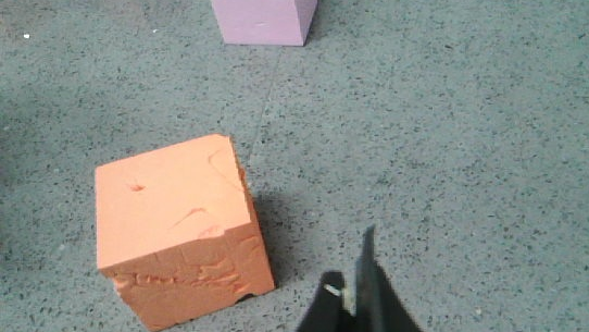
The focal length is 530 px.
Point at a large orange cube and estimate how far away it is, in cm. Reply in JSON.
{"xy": [182, 255], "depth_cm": 22.6}
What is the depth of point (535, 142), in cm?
32.2
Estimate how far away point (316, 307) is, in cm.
9.5
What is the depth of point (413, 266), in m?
0.27
